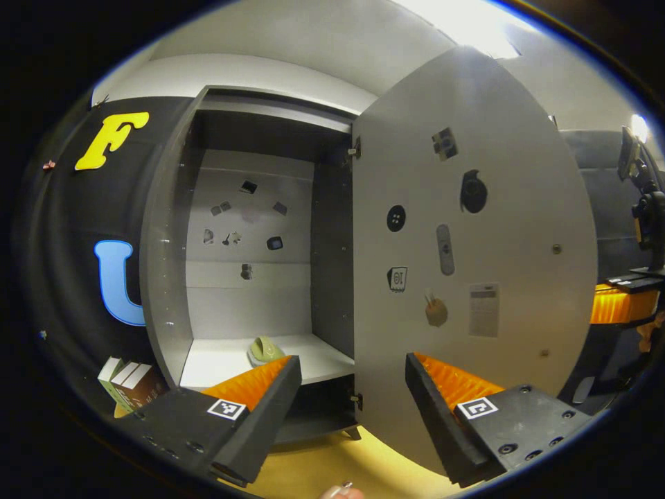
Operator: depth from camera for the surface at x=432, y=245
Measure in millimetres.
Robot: 257 mm
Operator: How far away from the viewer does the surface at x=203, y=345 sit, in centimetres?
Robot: 45.3 cm
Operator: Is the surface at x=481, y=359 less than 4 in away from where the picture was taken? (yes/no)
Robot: no
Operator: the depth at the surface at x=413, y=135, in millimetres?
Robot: 288 mm
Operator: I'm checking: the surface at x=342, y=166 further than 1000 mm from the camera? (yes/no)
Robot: no
